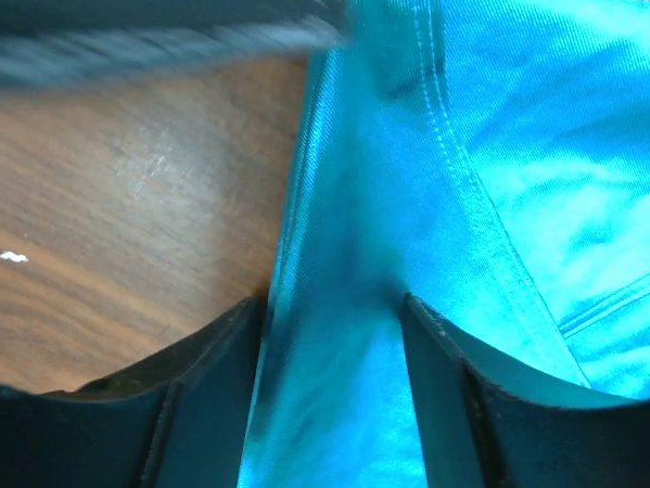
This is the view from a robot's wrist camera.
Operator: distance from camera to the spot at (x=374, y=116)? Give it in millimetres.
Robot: 131 mm.
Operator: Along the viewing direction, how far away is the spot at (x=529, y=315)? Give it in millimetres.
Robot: 153 mm.
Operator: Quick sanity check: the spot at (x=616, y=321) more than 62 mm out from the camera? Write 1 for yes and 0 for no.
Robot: 1
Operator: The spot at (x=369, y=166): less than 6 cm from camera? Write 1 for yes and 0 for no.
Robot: 0
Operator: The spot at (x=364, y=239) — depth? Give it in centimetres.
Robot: 14.3 cm.
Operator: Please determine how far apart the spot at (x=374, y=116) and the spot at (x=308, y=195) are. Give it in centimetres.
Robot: 3.2 cm.
